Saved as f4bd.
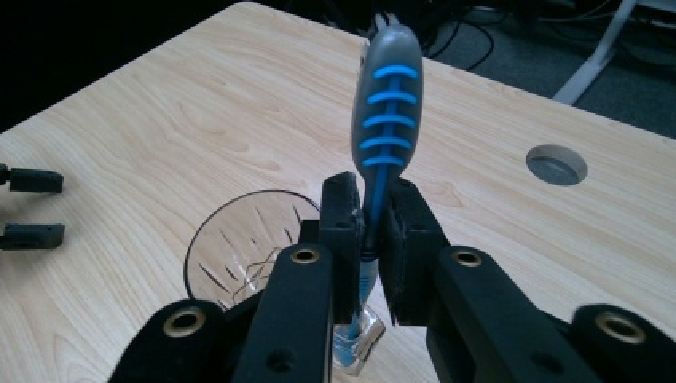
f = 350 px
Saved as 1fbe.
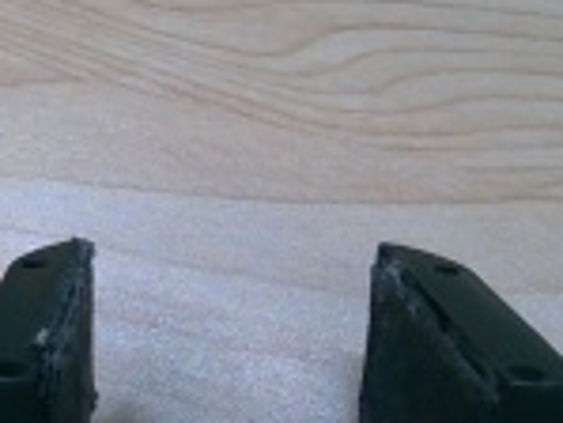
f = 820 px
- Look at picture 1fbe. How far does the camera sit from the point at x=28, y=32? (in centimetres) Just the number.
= 15.4
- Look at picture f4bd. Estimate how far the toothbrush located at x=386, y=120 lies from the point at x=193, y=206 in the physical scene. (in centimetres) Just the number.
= 29.7
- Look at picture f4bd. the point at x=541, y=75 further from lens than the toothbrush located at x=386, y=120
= yep
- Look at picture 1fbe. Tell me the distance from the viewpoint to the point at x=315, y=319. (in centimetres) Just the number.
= 11.9
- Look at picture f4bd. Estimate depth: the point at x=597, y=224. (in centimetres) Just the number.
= 27.1
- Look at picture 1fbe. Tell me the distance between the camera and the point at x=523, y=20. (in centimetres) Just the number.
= 15.5
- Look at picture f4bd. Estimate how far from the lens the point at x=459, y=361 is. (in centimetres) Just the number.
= 6.5
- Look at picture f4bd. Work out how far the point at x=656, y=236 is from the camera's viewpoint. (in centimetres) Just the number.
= 26.0
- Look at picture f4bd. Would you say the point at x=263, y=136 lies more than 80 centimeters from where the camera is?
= nope
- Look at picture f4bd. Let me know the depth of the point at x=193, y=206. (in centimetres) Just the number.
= 32.8
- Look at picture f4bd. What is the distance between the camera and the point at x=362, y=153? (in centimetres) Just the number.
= 8.0
